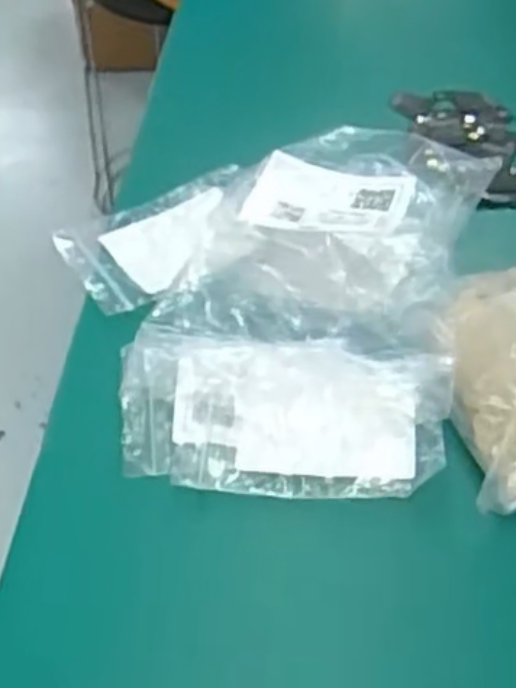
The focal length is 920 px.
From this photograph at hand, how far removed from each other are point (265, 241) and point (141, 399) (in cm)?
10.3

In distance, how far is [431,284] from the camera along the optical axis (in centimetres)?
42.6

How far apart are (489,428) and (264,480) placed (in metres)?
0.101

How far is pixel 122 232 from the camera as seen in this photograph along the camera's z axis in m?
0.535

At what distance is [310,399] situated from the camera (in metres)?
0.412

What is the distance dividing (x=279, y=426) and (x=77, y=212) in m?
1.518

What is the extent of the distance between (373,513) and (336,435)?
39mm

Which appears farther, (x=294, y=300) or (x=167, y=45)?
(x=167, y=45)

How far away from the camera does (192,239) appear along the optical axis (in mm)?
497

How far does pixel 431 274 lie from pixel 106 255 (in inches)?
7.41

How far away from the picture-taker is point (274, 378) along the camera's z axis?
16.32 inches

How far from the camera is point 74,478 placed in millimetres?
422

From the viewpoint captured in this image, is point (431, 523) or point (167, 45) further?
point (167, 45)

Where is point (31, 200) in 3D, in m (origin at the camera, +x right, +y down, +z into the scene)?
(-0.472, -0.294, 1.962)

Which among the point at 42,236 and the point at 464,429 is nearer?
the point at 464,429

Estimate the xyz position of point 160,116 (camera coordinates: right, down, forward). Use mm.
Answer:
(-160, -369, 1553)

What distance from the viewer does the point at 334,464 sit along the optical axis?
0.414 meters

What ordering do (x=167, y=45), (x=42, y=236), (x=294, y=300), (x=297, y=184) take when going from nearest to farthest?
1. (x=294, y=300)
2. (x=297, y=184)
3. (x=167, y=45)
4. (x=42, y=236)

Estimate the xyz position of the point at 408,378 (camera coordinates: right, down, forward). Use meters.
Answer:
(0.065, 0.016, 0.400)

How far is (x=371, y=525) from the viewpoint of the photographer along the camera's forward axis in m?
0.399

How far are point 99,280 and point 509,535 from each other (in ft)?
0.819

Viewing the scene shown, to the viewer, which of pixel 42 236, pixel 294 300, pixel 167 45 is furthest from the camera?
pixel 42 236

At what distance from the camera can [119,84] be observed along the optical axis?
6.595 ft
